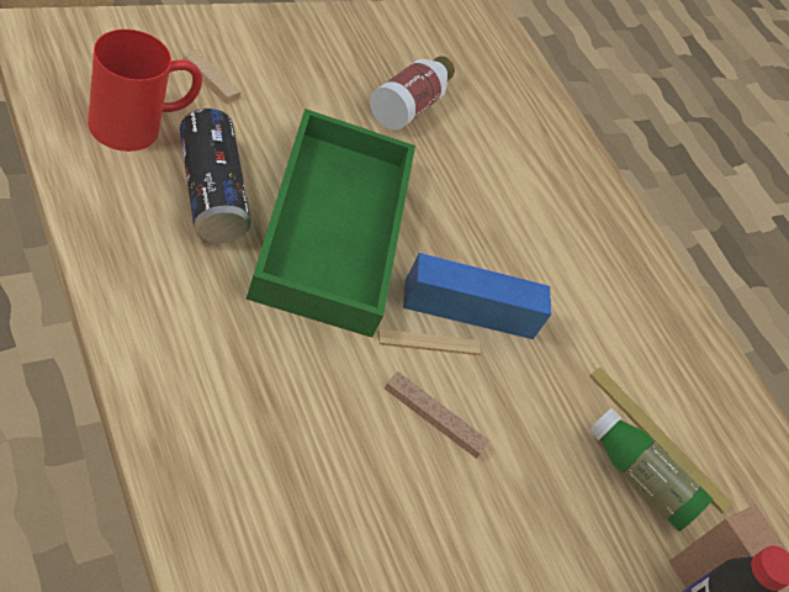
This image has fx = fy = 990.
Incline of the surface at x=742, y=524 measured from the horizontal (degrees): 0°
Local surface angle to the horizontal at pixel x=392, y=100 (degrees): 89°
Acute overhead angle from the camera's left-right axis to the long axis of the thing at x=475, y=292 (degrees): 4°
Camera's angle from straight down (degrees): 41°
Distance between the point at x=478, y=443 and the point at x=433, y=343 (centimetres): 11.2 centimetres
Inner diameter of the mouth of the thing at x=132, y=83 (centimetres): 6.8 centimetres
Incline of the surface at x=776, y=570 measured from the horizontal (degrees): 1°
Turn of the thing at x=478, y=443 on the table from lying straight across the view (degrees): 34°
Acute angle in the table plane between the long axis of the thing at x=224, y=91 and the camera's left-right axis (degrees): 44°
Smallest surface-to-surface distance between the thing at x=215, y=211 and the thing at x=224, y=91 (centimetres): 5.9 centimetres
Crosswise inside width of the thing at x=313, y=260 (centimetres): 10.9 centimetres
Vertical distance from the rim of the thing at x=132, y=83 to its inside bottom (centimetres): 9.0 centimetres
